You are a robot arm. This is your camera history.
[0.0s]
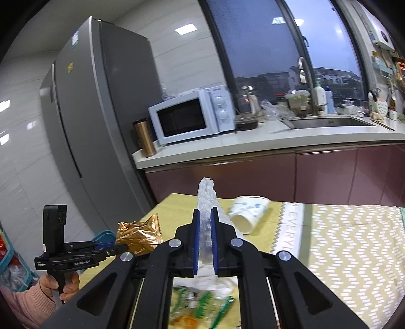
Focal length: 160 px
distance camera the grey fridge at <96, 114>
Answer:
~56.9cm
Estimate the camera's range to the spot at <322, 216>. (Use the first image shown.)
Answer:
~24.9cm
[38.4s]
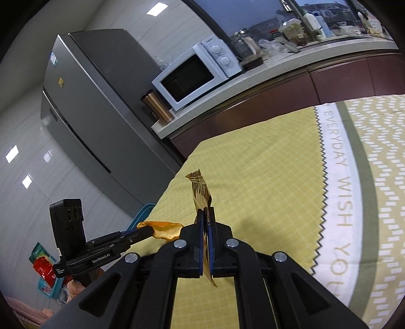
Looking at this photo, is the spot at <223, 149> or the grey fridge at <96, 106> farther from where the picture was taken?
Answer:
the grey fridge at <96, 106>
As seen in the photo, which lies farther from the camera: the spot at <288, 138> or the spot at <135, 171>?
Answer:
the spot at <135, 171>
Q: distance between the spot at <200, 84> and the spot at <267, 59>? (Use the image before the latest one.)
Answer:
~58.9cm
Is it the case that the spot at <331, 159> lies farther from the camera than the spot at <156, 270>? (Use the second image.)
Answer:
yes
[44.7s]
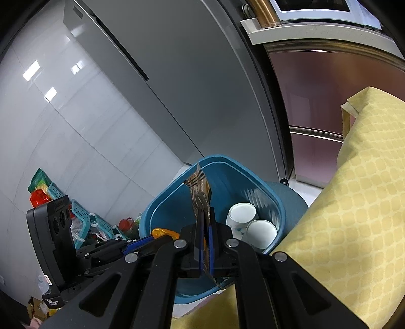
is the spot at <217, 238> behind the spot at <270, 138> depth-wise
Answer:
no
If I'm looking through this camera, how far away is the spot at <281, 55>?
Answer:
~30.4cm
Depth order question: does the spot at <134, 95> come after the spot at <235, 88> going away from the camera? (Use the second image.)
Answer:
yes
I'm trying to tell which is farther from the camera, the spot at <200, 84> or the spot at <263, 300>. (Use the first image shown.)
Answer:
the spot at <200, 84>
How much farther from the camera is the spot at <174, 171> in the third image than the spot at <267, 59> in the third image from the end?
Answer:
53.8cm
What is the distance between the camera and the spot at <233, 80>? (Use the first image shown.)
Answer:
~104.3cm
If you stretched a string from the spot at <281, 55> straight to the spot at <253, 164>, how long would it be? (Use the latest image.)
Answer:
~51.6cm
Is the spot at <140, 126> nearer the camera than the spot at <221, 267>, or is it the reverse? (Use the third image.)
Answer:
the spot at <221, 267>
